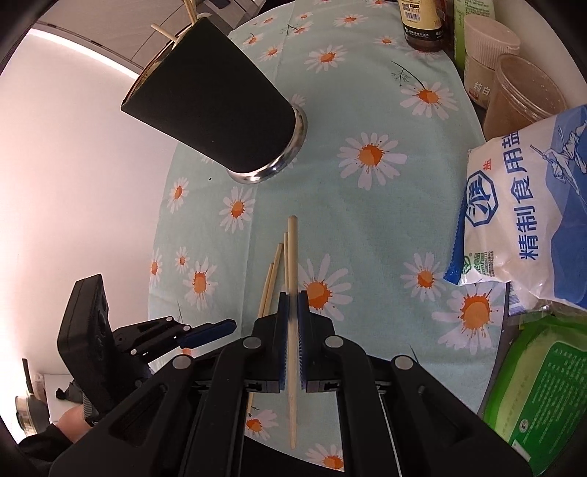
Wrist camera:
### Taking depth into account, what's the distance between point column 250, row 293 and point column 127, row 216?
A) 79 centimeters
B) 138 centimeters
B)

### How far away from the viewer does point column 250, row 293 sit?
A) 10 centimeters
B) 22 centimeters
B)

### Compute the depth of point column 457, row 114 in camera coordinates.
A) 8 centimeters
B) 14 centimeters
B)

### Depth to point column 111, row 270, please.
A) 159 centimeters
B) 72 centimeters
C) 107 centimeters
C)

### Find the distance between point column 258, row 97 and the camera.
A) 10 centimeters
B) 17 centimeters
B)

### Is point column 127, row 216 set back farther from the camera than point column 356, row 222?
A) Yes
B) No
A)

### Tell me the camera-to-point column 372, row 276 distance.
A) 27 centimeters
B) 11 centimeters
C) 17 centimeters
C)

